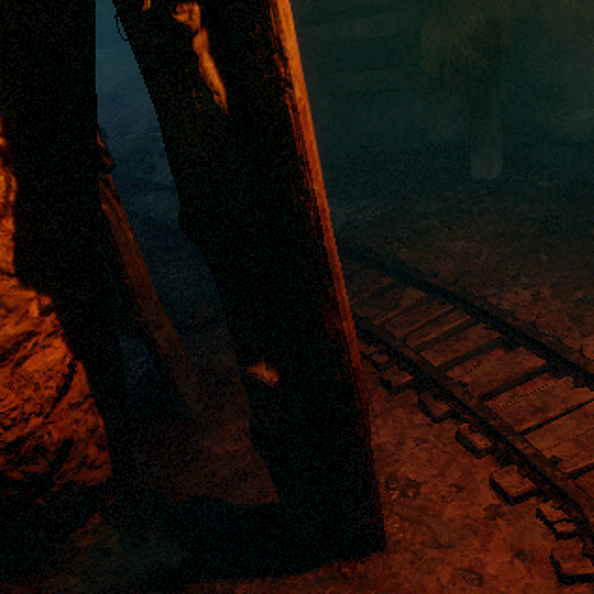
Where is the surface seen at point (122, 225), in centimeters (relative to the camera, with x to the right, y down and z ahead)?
(-115, -45, 394)

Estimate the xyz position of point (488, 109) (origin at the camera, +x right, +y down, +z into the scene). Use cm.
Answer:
(174, -171, 677)

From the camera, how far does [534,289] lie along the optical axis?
17.7 feet

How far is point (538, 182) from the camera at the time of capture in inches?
268

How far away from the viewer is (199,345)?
5.37m

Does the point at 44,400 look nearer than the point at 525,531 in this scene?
Yes

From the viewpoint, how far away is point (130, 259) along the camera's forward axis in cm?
402

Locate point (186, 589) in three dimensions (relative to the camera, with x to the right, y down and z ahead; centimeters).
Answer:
(-67, 182, 344)

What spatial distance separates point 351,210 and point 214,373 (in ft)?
9.32

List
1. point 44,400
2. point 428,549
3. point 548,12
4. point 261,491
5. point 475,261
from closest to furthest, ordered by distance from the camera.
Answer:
point 44,400 → point 428,549 → point 261,491 → point 475,261 → point 548,12

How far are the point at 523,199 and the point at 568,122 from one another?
3.98ft

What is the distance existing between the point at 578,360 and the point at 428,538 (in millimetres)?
1568

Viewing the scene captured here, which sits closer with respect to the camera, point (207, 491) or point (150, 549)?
point (150, 549)

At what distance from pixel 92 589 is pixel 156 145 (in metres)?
9.16

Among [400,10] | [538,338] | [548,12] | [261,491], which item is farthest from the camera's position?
[400,10]

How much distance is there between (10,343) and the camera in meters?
2.19

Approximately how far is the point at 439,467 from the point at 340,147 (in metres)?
5.36

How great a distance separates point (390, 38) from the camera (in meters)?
7.77

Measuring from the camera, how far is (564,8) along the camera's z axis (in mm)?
6612

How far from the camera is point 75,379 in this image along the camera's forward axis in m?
2.56

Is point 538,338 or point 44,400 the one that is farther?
point 538,338

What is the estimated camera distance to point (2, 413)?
2179 mm

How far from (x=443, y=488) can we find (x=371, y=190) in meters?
4.44
